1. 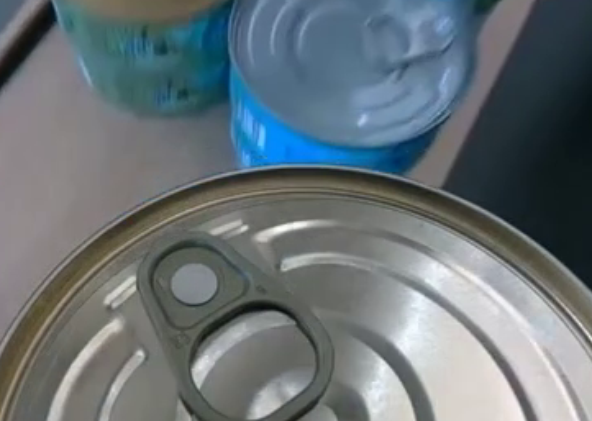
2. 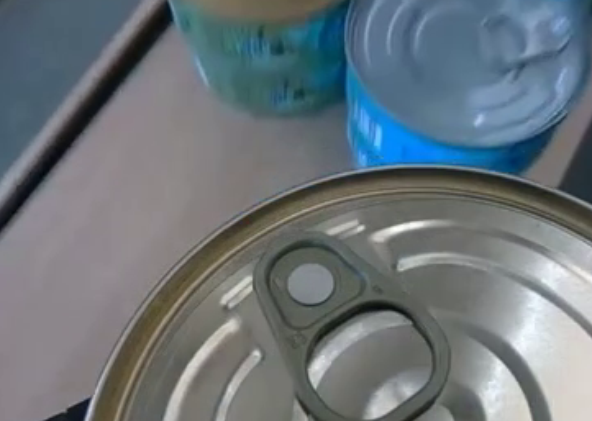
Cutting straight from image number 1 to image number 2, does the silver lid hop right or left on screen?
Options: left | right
right
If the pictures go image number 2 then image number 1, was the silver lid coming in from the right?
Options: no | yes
yes
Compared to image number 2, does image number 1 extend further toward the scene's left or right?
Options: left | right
right
